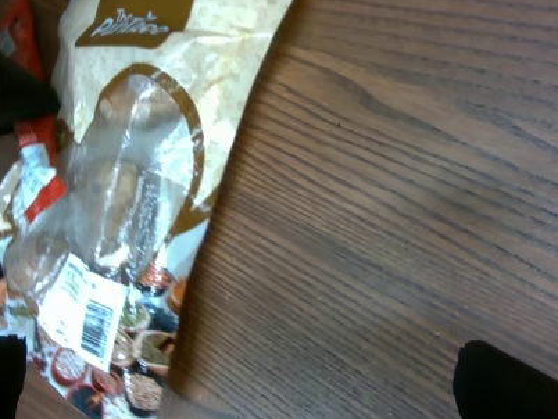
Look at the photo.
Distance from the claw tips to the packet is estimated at 16.7 cm.
